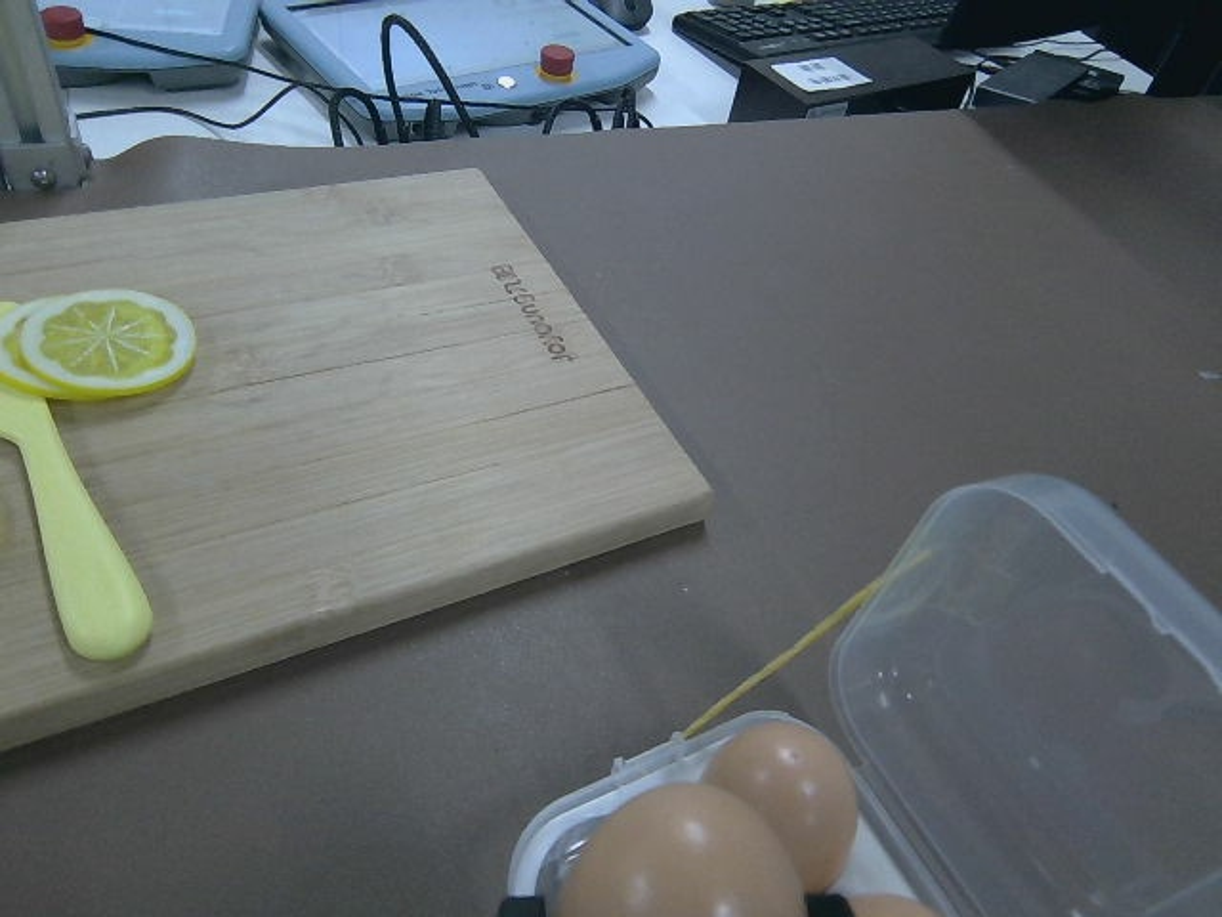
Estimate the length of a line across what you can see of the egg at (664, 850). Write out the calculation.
Actual size ≈ 3.5 cm
Endpoints: (583, 850), (783, 850)
Apparent size = 783 - 583 = 200 px
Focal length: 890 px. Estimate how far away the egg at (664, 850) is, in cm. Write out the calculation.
Depth = focal length * actual size / apparent size = 890 * 3.5 / 200 = 15.6 cm
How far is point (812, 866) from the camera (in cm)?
21.4
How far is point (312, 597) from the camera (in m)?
0.28
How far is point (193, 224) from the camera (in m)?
0.40
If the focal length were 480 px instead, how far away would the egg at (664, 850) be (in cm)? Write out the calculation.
Depth = focal length * actual size / apparent size = 480 * 3.5 / 200 = 8.4 cm
